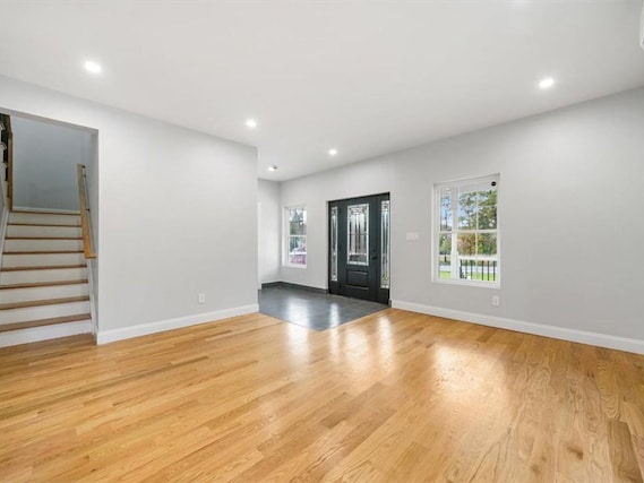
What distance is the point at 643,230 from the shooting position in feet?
9.51

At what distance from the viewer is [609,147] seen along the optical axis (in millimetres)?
3058

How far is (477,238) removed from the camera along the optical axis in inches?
164

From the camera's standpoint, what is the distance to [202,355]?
2966mm

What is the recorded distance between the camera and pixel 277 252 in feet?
24.2

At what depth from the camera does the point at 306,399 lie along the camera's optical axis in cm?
212

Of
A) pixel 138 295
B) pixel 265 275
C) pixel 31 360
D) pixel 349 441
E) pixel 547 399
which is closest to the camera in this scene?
pixel 349 441

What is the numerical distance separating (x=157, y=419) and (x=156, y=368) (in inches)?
34.9

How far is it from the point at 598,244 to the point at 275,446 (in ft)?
12.3

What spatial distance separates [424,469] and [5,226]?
5.91 meters

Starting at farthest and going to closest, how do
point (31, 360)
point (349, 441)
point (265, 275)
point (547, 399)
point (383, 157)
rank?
point (265, 275) > point (383, 157) > point (31, 360) > point (547, 399) > point (349, 441)

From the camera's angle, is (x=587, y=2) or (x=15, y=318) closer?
(x=587, y=2)

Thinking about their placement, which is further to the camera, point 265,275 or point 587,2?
point 265,275

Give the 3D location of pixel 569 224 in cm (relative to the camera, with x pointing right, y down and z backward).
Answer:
(283, -19, -329)

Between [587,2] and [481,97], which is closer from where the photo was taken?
[587,2]

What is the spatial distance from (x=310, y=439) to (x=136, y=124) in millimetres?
3846

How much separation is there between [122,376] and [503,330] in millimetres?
4181

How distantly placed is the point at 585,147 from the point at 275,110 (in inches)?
138

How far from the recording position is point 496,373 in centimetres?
251

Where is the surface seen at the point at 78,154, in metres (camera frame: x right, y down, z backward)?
(-4.85, -1.74, -5.85)

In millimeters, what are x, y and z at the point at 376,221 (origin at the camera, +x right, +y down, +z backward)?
(1021, -383, -5431)

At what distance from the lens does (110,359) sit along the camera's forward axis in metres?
2.87

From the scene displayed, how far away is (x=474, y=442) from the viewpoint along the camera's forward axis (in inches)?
65.3
